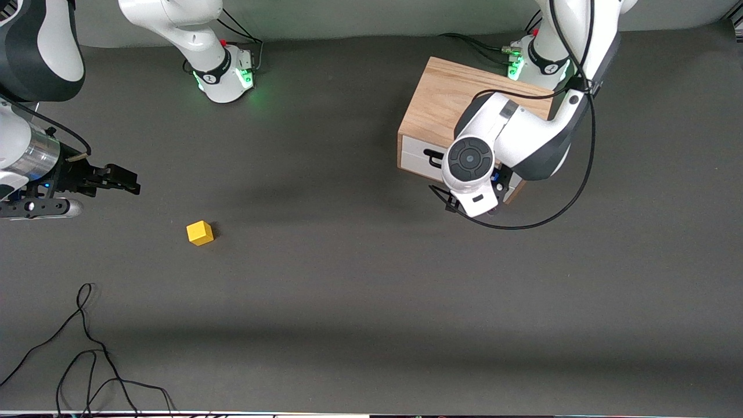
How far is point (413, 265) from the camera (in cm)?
105.1
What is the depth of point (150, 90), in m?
1.300
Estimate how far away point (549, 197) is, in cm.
110.2
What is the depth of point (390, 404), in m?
0.933
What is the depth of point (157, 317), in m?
1.022
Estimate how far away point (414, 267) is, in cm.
105.0
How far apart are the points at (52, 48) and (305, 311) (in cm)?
75.8
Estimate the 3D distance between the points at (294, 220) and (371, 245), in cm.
23.9
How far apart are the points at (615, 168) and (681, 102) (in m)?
0.339
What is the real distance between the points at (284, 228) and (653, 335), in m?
1.015
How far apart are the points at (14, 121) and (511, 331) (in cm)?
106.0
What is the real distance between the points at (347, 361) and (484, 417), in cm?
35.8
